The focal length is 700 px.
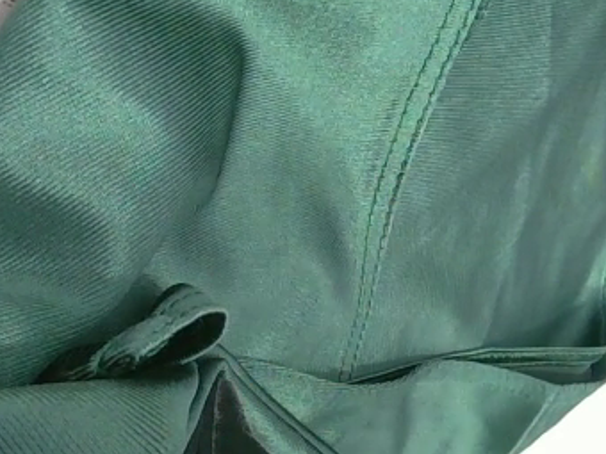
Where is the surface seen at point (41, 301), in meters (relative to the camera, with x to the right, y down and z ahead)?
(-0.043, 0.012, 0.110)

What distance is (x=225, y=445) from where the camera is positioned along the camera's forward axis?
101 millimetres

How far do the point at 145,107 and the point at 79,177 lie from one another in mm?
18

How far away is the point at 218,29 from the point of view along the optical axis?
0.126 metres

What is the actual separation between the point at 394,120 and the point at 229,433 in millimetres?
94

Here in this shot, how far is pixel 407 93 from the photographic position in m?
0.173

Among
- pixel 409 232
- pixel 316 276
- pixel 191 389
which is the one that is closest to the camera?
pixel 191 389

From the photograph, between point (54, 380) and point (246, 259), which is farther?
point (246, 259)

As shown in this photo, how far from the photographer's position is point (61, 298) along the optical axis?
0.113 metres

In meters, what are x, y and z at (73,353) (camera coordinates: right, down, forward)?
(-0.040, 0.022, 0.118)

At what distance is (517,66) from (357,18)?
6.8 cm

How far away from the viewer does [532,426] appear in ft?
0.846

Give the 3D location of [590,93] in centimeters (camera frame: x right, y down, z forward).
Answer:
(9.1, -4.2, 23.6)

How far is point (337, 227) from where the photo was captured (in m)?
0.168

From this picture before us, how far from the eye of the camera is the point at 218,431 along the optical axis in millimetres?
108

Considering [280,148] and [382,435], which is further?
[382,435]

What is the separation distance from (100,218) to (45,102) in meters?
0.021

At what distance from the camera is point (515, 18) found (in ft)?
0.636

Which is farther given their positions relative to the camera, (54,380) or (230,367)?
(230,367)

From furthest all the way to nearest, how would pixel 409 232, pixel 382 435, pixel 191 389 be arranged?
pixel 382 435 → pixel 409 232 → pixel 191 389

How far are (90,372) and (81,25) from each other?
5.6cm

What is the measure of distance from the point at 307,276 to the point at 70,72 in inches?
3.09

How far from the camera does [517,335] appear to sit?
0.858 ft
